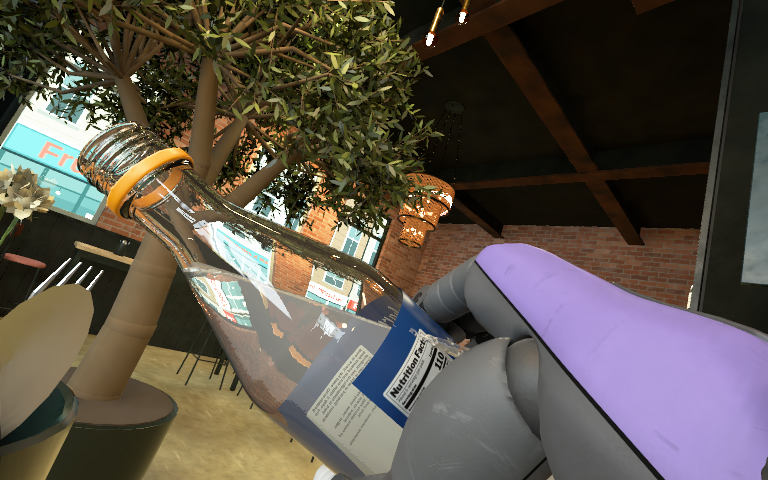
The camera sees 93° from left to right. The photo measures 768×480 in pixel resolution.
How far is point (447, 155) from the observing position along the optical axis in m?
5.598

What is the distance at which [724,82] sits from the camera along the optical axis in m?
1.690

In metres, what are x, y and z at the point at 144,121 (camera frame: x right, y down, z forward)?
(-1.293, -0.640, 1.981)

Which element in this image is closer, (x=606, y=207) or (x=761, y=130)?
(x=761, y=130)

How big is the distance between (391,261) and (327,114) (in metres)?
6.622

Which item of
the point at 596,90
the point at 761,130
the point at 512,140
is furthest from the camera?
the point at 512,140

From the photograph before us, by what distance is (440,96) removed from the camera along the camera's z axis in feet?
14.245

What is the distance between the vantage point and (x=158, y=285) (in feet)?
6.169

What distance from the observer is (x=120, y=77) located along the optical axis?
1938 millimetres

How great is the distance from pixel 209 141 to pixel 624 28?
3139 millimetres

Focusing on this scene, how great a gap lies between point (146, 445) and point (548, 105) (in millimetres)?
3891

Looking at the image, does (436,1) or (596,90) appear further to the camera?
(596,90)

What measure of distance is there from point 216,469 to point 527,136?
14.886 ft

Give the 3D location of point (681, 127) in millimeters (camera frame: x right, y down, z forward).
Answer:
(2908, -1100, 3587)

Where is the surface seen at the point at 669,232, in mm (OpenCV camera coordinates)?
(4241, -111, 5451)

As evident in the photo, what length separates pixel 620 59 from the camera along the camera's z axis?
10.205 feet

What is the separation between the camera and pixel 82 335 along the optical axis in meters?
0.110

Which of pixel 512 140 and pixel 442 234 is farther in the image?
pixel 442 234

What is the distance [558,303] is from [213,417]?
4.012 meters

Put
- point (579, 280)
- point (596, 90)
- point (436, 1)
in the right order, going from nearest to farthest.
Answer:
1. point (579, 280)
2. point (436, 1)
3. point (596, 90)

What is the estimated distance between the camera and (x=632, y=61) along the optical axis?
3091 millimetres

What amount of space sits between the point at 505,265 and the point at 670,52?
3883 mm

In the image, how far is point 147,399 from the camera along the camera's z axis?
1.940 metres
